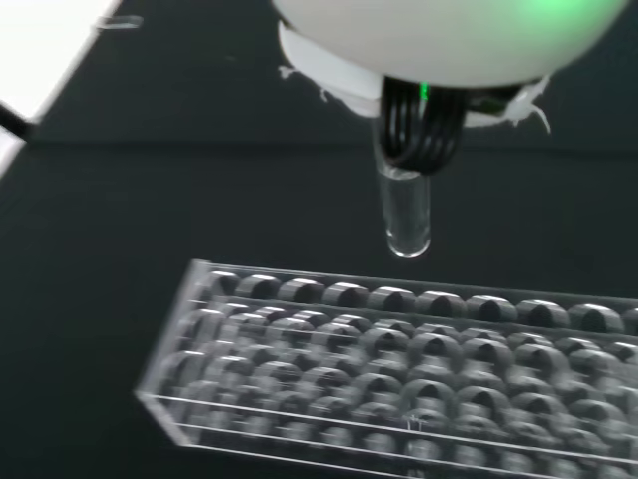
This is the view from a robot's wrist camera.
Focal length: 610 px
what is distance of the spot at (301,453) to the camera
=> 0.335 m.
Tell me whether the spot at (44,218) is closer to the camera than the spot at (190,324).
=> No.
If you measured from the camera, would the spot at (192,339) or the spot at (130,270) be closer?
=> The spot at (192,339).
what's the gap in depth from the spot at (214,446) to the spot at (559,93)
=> 0.147 m.
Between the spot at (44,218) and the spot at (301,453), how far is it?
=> 0.281 m.
